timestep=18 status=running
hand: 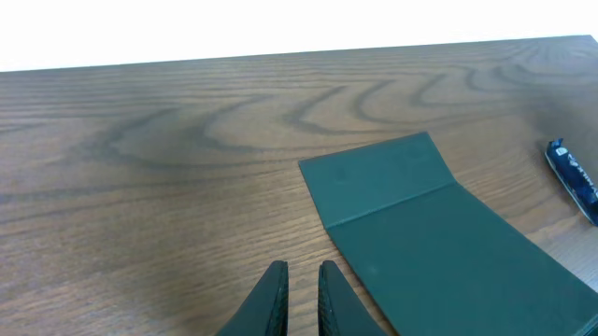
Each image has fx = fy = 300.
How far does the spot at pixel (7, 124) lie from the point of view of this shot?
0.260 meters

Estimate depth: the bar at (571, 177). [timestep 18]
0.448 meters

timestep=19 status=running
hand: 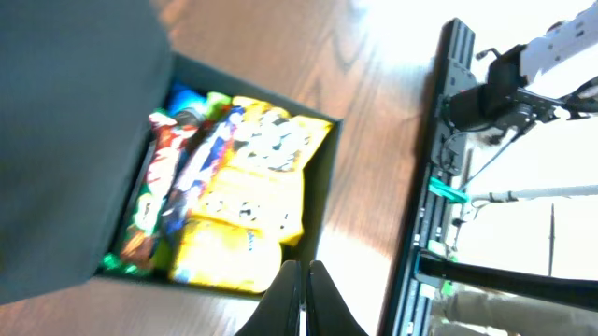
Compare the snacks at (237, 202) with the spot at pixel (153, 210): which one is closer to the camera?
The spot at pixel (153, 210)

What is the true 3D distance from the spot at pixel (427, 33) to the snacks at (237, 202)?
0.472 meters

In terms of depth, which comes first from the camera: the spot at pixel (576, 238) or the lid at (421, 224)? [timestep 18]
The lid at (421, 224)

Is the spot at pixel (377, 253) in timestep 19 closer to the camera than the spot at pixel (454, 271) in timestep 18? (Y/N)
N

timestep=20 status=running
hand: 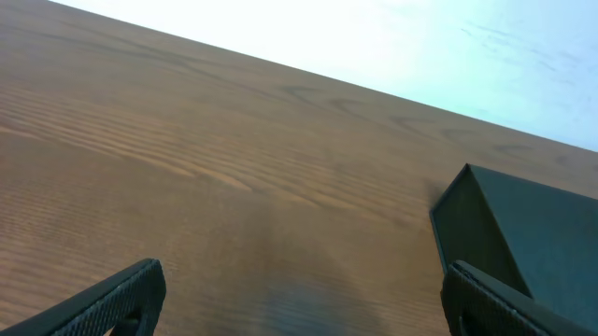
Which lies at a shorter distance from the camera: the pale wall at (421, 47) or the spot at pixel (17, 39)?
The spot at pixel (17, 39)

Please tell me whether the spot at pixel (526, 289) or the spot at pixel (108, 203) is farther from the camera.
The spot at pixel (108, 203)

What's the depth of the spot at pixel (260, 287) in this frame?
0.246 meters

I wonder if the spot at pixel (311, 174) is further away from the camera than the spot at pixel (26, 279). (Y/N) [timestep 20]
Y

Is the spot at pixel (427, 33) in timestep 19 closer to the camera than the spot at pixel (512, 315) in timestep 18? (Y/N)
N

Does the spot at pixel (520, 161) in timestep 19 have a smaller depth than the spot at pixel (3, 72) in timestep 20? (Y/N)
N

